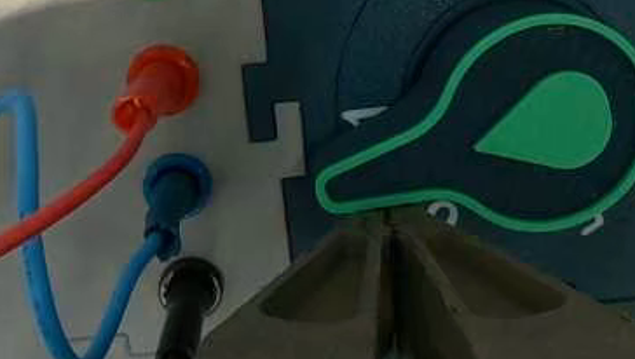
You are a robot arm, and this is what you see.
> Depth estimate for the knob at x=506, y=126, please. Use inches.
5.6
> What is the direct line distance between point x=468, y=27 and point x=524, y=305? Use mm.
67
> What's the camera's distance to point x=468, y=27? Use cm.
14.3
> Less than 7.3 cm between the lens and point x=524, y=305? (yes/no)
No
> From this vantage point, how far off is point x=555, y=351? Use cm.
8.1
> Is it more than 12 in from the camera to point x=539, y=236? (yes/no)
No
